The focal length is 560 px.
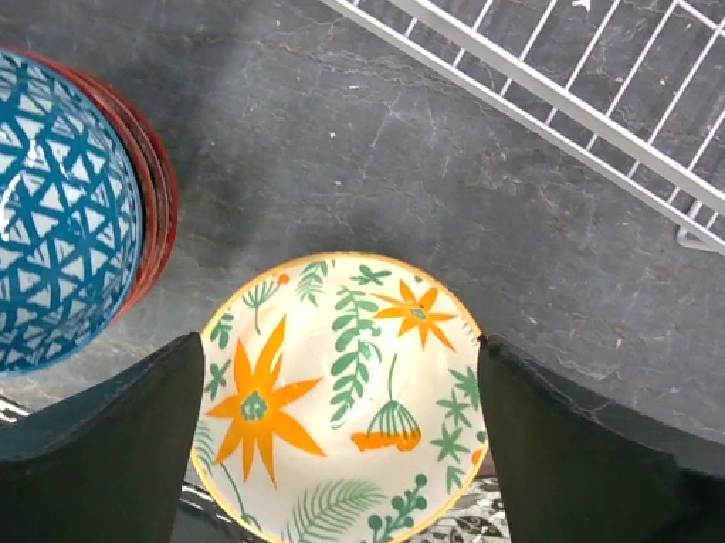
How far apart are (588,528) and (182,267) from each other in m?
0.259

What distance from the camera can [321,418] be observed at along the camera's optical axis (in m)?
0.254

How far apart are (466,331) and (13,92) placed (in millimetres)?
196

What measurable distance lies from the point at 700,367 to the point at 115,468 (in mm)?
372

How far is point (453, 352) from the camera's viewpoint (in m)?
0.229

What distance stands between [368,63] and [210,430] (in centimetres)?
20.2

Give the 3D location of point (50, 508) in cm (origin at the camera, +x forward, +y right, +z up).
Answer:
(6.9, -4.1, -3.1)

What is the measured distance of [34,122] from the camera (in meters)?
0.221

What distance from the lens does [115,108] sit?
208 millimetres

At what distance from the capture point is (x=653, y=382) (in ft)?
1.159

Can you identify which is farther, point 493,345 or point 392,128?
point 392,128

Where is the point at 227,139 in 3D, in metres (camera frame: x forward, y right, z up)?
(0.294, -0.072, 0.070)

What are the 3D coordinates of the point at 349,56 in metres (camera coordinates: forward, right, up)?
(0.296, -0.007, 0.114)

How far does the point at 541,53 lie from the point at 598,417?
0.882 feet

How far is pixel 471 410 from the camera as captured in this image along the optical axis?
22.6 centimetres

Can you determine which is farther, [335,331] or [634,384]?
[634,384]

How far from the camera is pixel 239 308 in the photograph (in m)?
0.204

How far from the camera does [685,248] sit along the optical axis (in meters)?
0.341

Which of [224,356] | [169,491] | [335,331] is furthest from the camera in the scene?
[335,331]

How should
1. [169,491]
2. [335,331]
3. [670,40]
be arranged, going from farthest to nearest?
[670,40] > [335,331] > [169,491]

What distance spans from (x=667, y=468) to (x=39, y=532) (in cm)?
7.7

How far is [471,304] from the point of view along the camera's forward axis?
328mm

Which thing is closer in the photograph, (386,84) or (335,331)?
(335,331)
